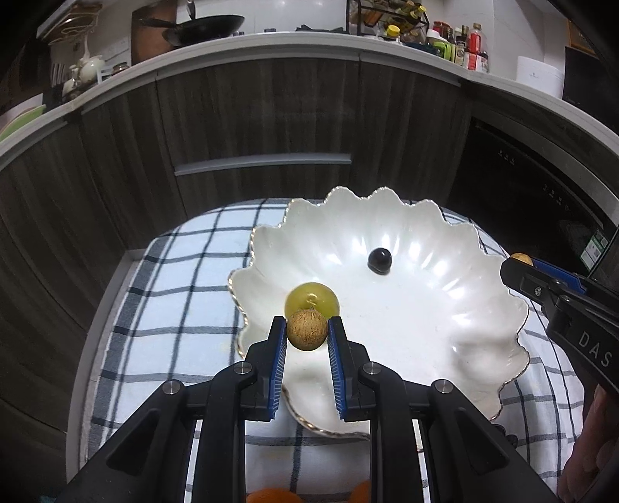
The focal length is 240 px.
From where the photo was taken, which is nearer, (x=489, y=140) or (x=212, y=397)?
(x=212, y=397)

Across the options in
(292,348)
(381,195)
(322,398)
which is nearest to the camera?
(322,398)

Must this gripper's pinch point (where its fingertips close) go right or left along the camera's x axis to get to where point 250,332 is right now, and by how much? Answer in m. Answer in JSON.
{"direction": "left", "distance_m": 0.041}

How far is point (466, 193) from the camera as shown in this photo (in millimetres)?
668

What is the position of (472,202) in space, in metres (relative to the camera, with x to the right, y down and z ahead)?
(0.563, -0.206, 0.644)

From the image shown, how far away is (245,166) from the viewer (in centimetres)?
69.5

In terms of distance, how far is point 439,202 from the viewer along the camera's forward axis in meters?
0.824

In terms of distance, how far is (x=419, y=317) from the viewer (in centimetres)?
22.9

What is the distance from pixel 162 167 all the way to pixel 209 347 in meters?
0.715

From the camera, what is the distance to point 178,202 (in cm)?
75.7

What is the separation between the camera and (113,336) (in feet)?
0.635

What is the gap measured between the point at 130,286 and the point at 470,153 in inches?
37.03

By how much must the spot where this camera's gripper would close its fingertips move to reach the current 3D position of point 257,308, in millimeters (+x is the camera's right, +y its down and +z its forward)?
(-41, 3, 64)

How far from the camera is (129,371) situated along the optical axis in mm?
174

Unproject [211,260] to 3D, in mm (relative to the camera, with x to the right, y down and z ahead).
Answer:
(-121, -4, 287)

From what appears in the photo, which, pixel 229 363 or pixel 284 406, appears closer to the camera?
pixel 284 406

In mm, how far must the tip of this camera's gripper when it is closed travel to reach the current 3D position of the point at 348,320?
109

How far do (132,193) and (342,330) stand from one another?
3.062ft

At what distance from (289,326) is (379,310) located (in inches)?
5.82

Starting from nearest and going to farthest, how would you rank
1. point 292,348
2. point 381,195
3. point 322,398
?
point 322,398 → point 292,348 → point 381,195

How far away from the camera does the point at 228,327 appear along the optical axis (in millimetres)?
224

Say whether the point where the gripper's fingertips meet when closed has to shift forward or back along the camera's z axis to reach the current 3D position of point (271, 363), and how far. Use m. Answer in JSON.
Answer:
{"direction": "back", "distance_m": 0.045}

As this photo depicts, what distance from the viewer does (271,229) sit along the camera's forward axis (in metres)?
0.240

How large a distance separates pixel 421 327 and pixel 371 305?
0.195 feet

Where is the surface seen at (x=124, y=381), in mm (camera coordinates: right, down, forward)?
(-183, 118, 165)

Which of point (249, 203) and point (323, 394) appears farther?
point (249, 203)

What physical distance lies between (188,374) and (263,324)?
9.2cm
